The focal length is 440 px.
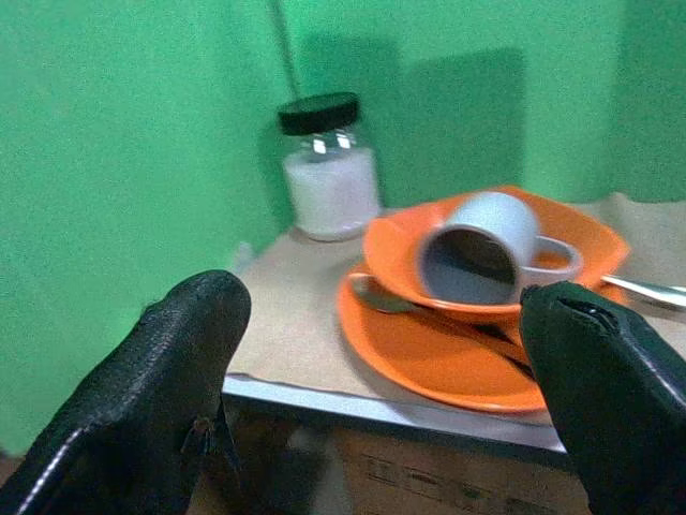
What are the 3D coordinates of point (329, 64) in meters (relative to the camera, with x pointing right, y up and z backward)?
(-0.021, 0.233, -0.529)

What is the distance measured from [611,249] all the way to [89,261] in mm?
402

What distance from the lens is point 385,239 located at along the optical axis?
39.3 cm

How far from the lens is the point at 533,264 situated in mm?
337

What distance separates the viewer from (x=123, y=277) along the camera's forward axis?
1.248ft

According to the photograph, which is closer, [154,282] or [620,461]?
[620,461]

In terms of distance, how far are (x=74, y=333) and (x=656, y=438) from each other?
39.1cm

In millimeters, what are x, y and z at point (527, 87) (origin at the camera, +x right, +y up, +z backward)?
(192, 180, -462)

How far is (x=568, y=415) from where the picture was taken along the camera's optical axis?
0.266 feet

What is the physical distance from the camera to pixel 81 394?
6.0 cm

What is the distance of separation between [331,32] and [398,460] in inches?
20.71

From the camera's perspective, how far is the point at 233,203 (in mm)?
486

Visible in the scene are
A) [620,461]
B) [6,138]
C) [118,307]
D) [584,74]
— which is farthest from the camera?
[584,74]

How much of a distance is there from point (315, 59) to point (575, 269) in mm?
389

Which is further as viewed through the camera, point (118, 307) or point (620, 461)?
point (118, 307)

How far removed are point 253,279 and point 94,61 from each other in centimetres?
24.8

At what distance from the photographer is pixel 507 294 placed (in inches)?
12.80

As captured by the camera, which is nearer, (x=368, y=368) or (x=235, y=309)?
(x=235, y=309)

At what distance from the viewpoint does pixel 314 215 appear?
523 millimetres

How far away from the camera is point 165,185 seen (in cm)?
41.0

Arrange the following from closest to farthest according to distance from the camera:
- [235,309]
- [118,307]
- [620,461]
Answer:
[620,461]
[235,309]
[118,307]

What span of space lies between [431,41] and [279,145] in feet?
0.697

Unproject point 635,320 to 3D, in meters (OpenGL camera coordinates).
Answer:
(0.048, -0.011, -0.073)
